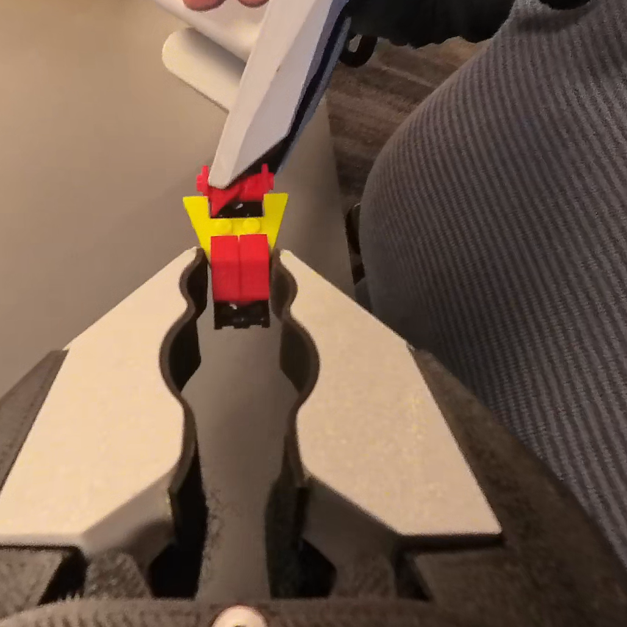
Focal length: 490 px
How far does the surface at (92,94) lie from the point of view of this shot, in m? 0.287 m.
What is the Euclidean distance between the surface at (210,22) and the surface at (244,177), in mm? 48 mm.
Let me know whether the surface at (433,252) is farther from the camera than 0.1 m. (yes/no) Yes.
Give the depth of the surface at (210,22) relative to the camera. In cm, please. 14.1 cm.
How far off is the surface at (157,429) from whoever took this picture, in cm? 7.6 cm.
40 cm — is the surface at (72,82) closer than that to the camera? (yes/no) Yes.
